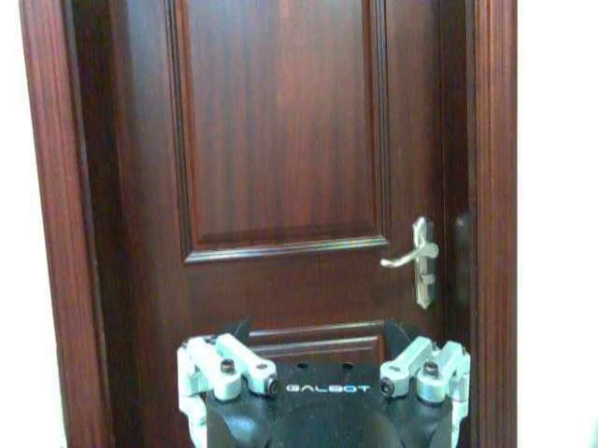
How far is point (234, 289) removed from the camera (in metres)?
0.645

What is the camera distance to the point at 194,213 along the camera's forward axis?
2.090 feet

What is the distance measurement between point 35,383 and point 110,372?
0.121 metres

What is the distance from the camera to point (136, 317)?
643mm

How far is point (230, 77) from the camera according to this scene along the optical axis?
24.57 inches

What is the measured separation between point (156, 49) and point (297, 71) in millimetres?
288

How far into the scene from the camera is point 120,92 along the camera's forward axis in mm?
617

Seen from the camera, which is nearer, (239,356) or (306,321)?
(239,356)

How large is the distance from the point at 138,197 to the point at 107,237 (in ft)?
0.284

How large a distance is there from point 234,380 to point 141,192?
59.6cm

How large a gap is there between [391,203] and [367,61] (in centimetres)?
22.4

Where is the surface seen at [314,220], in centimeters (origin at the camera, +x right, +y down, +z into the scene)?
(2.6, -1.0, 64.0)

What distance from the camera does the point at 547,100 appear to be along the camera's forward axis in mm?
535

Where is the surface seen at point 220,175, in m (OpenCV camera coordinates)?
(-0.169, -0.080, 0.634)

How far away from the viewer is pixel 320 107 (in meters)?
0.628

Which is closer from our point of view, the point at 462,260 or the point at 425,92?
the point at 462,260

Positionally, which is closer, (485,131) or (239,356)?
(239,356)

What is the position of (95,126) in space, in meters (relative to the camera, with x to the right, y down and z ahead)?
(-0.381, -0.140, 0.559)

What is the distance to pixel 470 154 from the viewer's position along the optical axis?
54.0cm

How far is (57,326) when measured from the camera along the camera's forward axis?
0.532m

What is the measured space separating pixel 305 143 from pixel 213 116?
0.634 ft
